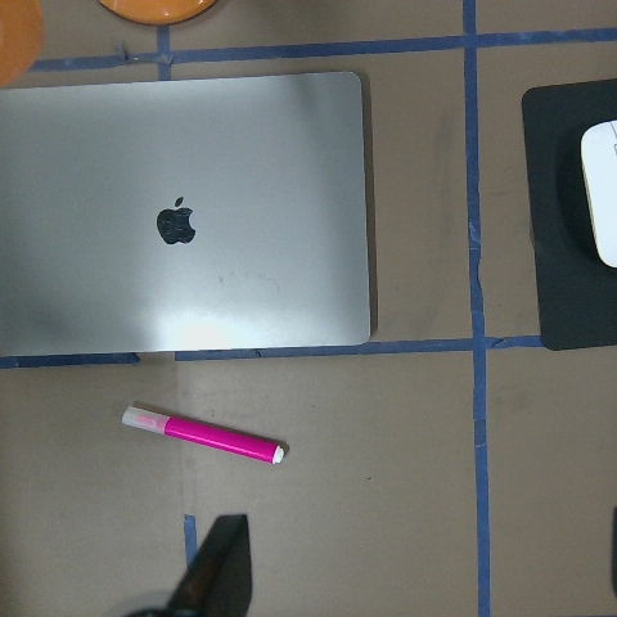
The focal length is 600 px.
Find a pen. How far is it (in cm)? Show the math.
Location: (184, 429)
Opposite edges: (123, 413), (283, 455)
Size in the image = √((283 - 123)² + (455 - 413)²) = 165 px
Actual size ≈ 13.7 cm
Depth = focal length · actual size / size in the image = 600 · 13.7 / 165 = 49.8 cm
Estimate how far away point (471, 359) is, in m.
0.488
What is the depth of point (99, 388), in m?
0.498
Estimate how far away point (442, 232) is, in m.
0.480
